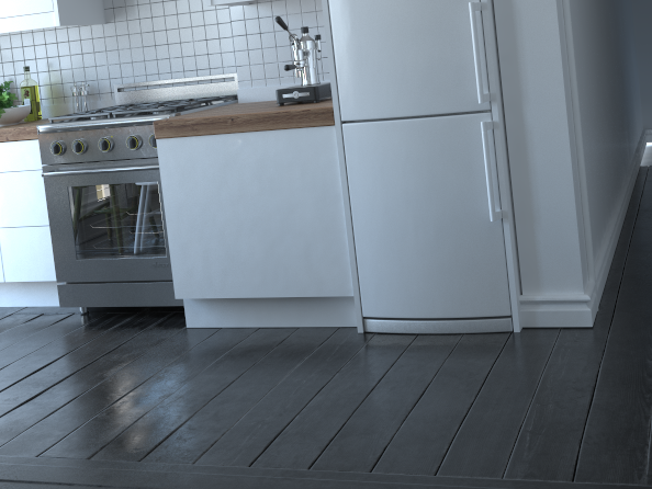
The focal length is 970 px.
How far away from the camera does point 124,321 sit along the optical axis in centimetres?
438

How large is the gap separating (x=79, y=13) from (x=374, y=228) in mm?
1998

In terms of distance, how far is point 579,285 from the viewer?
3530mm

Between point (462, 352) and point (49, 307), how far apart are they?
224 centimetres

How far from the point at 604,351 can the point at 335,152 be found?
3.94 ft

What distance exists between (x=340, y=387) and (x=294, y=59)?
1436 millimetres

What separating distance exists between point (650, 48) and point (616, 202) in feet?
10.6

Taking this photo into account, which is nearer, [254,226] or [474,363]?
[474,363]

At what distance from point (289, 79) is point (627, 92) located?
2.99 meters

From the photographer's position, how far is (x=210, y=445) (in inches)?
116

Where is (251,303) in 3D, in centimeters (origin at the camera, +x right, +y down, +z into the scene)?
(-30, 23, 403)

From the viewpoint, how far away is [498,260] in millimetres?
3536

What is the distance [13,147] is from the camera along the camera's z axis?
15.1 feet

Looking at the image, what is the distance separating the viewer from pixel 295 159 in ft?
12.3

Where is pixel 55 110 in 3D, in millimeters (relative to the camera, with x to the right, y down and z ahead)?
(-1413, -702, 5065)

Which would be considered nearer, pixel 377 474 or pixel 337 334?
pixel 377 474

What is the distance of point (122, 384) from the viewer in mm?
3565

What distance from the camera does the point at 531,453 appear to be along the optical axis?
8.61 feet

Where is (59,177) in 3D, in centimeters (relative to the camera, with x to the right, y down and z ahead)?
(-118, -30, 436)

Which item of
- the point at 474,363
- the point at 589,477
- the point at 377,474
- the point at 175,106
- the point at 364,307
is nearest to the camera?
the point at 589,477

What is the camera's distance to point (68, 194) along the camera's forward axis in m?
4.37

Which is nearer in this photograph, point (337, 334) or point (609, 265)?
point (337, 334)

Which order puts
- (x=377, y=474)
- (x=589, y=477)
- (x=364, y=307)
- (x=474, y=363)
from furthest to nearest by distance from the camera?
1. (x=364, y=307)
2. (x=474, y=363)
3. (x=377, y=474)
4. (x=589, y=477)
